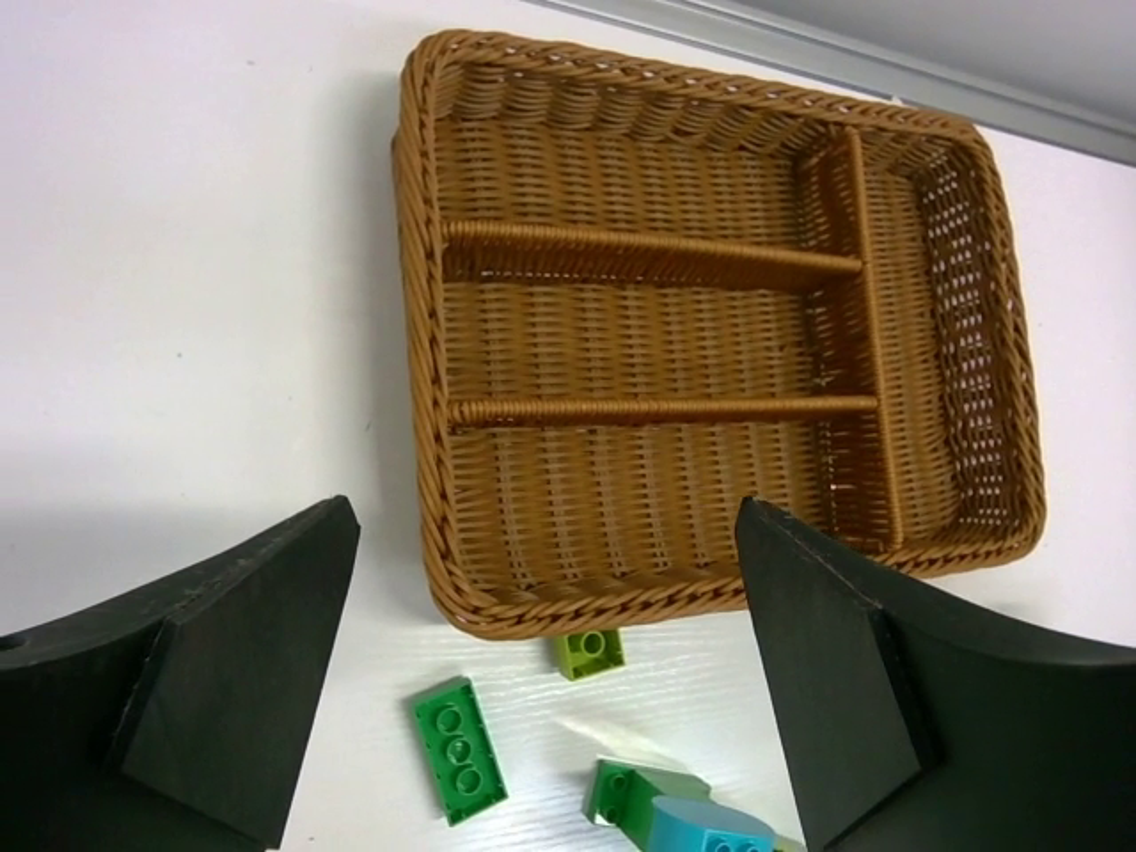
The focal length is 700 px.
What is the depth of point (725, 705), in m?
0.41
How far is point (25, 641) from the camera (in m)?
0.08
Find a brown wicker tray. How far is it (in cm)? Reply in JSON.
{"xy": [700, 291], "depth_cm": 43.0}
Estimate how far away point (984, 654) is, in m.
0.07
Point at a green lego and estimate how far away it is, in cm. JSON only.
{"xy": [448, 714], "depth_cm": 34.8}
